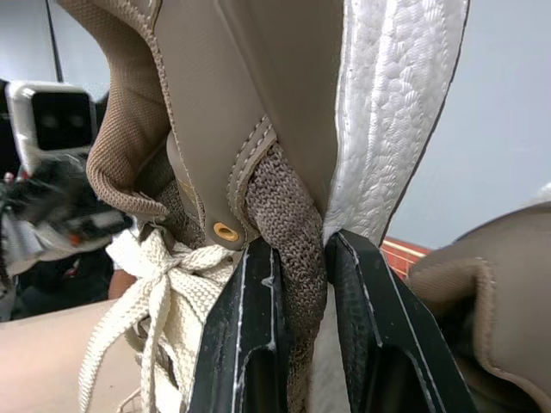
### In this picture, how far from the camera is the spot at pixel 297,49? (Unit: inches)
2.7 inches

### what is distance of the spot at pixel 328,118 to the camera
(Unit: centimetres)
7.9 centimetres

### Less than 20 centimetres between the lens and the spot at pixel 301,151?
yes

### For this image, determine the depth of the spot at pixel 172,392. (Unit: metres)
0.103 metres

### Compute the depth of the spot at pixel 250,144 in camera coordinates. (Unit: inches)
2.8 inches

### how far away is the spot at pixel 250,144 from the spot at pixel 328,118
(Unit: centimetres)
2.1 centimetres

